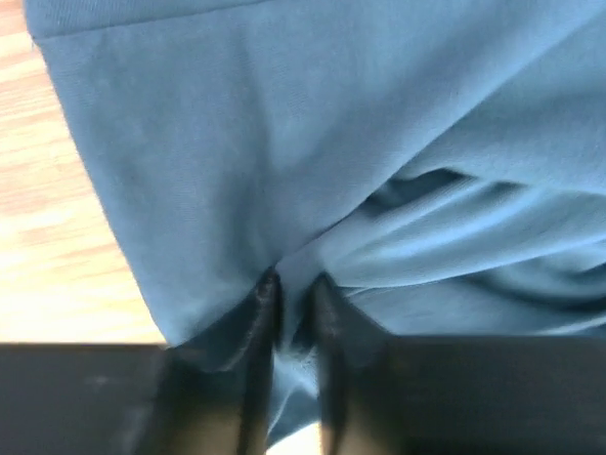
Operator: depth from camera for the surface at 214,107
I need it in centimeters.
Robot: About 11.1 centimeters
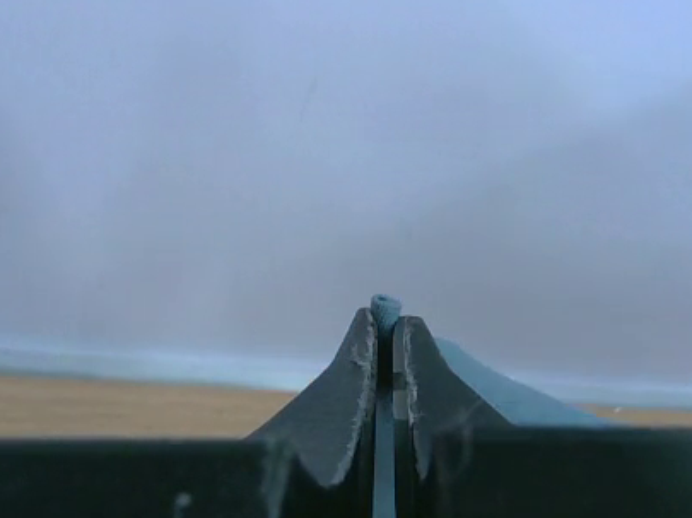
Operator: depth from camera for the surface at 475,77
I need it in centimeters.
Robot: About 52.9 centimeters
